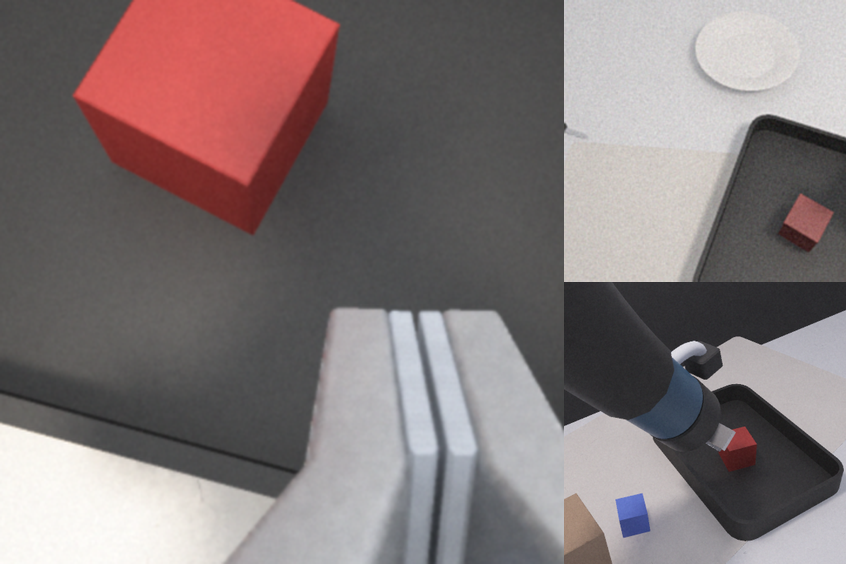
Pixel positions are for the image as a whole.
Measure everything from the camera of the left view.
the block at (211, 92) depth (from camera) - 16.6 cm.
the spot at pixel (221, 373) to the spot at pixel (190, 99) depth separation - 3.0 cm.
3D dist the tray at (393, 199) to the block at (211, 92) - 6.1 cm.
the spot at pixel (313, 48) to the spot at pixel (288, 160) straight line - 3.3 cm.
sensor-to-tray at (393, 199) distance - 20.4 cm.
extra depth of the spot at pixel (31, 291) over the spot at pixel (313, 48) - 3.1 cm.
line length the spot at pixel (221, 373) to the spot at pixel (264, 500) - 3.2 cm.
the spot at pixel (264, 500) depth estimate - 19.2 cm.
